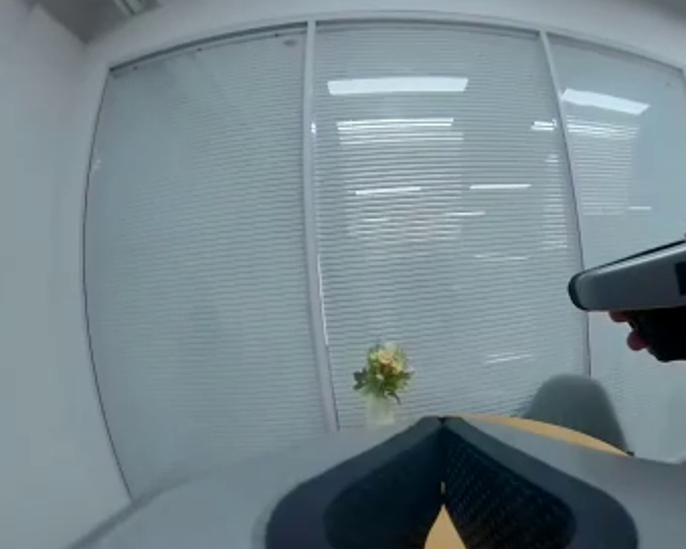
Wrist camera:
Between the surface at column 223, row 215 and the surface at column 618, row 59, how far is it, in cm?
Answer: About 208.9 cm, straight-line.
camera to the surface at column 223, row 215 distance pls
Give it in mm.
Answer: It's about 1200 mm away.
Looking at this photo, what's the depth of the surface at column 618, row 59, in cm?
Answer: That's 96.9 cm.
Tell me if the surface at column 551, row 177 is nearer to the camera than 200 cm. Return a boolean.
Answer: true
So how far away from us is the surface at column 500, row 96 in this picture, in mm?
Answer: The surface at column 500, row 96 sits about 1061 mm away.
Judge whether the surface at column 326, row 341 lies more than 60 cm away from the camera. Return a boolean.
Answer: true
